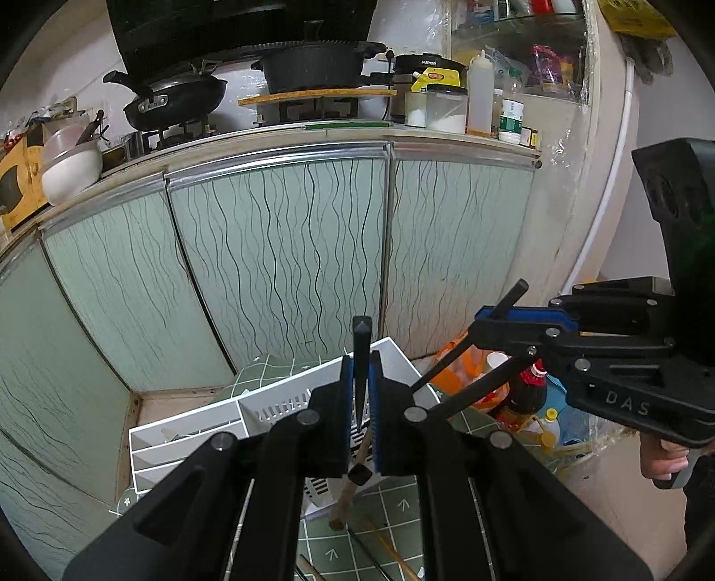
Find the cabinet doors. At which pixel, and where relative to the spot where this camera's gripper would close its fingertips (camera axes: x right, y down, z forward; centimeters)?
(277,250), offset (-17.1, -13.7, 43.4)

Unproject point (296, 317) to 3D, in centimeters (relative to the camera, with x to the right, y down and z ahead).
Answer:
(-15.7, 4.9, 68.9)

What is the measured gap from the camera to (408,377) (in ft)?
0.71

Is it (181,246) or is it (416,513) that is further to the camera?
(181,246)

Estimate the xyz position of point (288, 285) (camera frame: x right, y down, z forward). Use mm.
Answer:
(-160, -30, 625)

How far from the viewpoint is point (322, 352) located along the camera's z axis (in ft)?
2.61

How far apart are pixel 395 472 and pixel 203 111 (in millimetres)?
868

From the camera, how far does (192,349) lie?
66.5 cm

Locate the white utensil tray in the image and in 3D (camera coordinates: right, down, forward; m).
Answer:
(188, 422), at (-0.126, 0.092, 0.161)

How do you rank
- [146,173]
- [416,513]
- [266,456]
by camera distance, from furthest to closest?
1. [146,173]
2. [416,513]
3. [266,456]

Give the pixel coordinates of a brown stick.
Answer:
(351,487)

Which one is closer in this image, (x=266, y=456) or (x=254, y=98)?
(x=266, y=456)

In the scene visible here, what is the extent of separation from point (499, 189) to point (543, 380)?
50.0 centimetres

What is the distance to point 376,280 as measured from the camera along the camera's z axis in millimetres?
675

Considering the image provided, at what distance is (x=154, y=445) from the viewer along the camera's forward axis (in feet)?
0.46

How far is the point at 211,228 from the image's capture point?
19.35 inches

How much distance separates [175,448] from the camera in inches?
5.60

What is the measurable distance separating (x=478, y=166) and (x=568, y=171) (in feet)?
0.80

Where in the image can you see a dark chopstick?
(361, 339)

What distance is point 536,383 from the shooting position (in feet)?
1.85

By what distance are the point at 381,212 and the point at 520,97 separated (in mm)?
536
